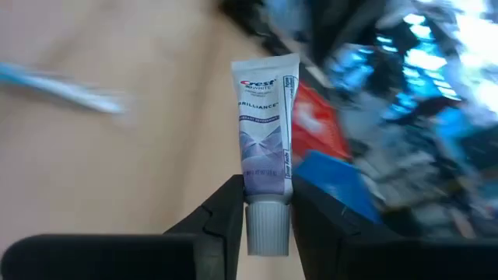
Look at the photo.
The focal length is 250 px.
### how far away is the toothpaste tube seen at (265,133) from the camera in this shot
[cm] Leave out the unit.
10.6

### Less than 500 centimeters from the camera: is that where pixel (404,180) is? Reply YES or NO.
YES

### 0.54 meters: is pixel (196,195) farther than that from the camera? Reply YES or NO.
NO

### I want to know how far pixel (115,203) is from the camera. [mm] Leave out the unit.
177

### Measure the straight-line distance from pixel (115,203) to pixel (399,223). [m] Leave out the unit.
2.491

